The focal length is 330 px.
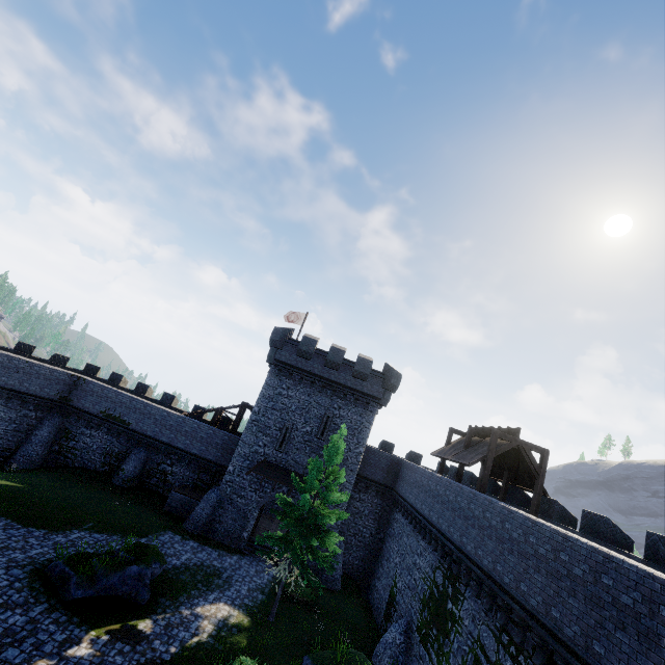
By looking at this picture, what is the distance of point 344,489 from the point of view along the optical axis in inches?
1046

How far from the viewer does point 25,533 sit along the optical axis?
55.7ft

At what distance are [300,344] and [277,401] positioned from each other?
518cm

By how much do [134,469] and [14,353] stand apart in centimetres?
1585

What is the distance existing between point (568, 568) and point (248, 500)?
72.6ft

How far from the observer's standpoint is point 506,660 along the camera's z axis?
1117 cm

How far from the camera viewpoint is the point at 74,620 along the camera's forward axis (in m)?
13.1

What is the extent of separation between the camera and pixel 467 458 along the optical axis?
731 inches

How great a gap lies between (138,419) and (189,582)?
16054 millimetres

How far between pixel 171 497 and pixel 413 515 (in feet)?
62.3

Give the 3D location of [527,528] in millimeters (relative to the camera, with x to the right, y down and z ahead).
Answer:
(6871, 6908, 11727)

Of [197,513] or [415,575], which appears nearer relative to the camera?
[415,575]

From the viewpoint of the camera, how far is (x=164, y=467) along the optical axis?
97.3ft

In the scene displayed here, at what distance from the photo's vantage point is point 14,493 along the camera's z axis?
2044cm

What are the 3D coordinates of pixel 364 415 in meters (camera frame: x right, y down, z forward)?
(2.68, 6.98, 28.11)

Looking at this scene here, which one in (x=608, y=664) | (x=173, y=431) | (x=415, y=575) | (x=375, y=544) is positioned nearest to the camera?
(x=608, y=664)

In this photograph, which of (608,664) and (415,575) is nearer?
(608,664)

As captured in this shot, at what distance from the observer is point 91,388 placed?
100ft

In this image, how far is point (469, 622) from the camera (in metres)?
13.7

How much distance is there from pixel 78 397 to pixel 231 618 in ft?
79.0

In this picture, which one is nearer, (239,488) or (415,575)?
(415,575)

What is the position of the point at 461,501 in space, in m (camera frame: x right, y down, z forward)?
(6.52, 8.51, 16.75)

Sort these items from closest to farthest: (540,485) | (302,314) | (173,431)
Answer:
(540,485) → (173,431) → (302,314)
